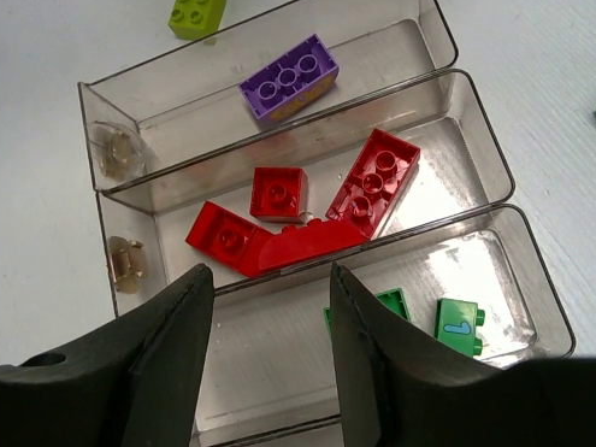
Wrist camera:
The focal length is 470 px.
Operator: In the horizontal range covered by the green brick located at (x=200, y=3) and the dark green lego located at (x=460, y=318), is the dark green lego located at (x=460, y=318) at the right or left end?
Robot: Right
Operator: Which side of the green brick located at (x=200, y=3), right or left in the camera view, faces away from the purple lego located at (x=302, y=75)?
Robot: Left
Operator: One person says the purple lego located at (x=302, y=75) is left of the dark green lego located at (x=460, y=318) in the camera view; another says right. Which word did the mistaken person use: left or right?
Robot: Right
